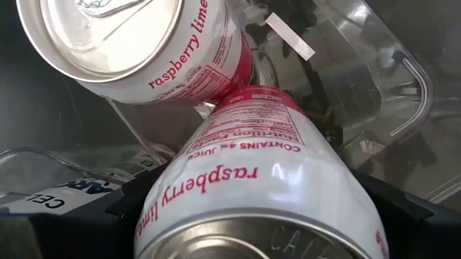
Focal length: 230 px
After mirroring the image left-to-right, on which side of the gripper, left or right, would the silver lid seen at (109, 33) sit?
right

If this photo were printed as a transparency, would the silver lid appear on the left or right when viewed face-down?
right

